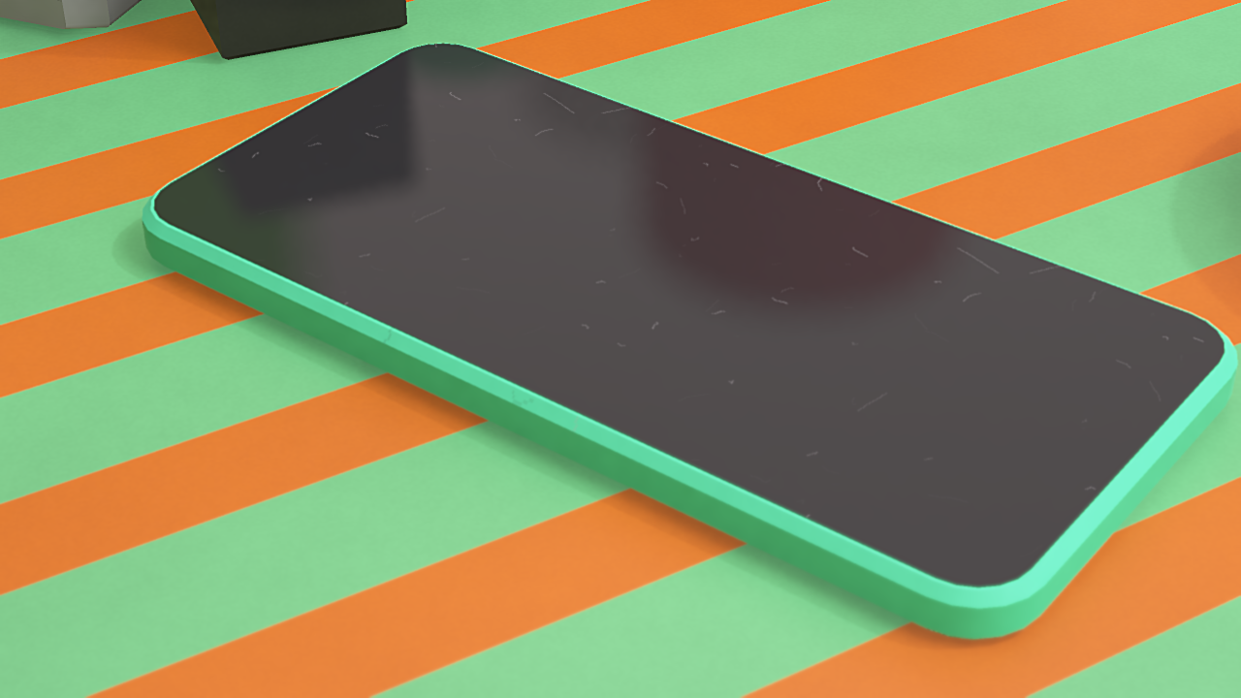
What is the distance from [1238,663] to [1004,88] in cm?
14.4

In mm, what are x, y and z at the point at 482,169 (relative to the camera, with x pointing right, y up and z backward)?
(-22, 28, -346)

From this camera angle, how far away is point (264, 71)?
390 millimetres

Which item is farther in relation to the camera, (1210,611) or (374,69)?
(374,69)

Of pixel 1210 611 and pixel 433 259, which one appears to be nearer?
pixel 1210 611

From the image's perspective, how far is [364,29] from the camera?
1.310 feet

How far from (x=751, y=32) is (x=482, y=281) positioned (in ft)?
0.342

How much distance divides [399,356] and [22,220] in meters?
0.078

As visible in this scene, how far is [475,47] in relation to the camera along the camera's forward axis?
1.304 ft

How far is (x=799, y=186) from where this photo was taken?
0.342 metres

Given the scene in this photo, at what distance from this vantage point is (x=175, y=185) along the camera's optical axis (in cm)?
34.3

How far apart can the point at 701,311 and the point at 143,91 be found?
4.89 inches

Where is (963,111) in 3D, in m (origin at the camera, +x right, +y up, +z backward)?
(0.059, 0.041, -0.378)

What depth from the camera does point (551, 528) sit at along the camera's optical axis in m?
0.288

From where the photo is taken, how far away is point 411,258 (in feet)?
1.068

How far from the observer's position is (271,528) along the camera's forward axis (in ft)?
0.945

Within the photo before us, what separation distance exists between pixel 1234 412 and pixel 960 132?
83mm

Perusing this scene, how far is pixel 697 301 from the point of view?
31.6 centimetres

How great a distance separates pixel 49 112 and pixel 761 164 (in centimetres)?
12.5

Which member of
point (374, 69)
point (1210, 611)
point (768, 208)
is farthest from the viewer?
point (374, 69)

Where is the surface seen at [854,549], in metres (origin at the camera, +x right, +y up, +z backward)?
(0.029, -0.025, -0.273)

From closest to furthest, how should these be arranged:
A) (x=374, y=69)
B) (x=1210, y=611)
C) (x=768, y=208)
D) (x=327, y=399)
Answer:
(x=1210, y=611) < (x=327, y=399) < (x=768, y=208) < (x=374, y=69)
